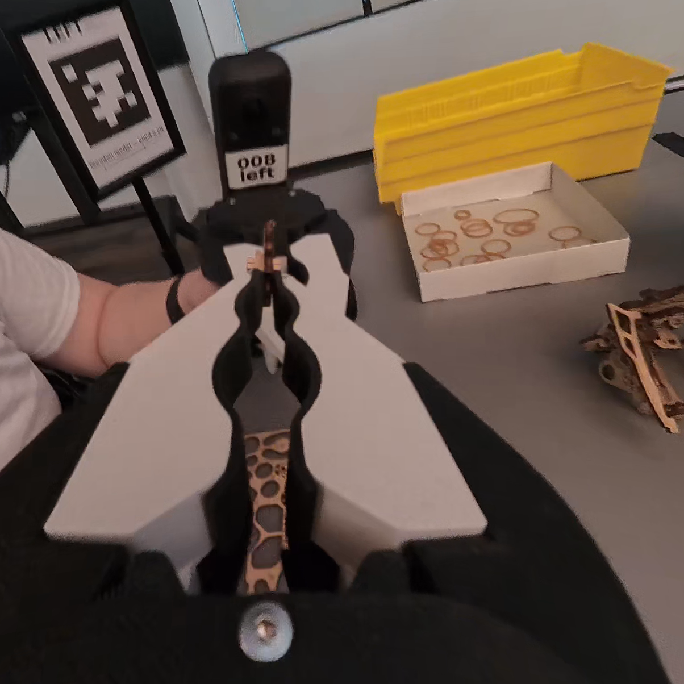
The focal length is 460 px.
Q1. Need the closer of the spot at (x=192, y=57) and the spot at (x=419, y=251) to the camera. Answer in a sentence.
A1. The spot at (x=419, y=251) sits closer.

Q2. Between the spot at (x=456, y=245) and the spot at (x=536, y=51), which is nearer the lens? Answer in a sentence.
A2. It looks like the spot at (x=456, y=245) is nearer.

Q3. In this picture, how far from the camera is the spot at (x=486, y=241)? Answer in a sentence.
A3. It's about 0.508 m away.

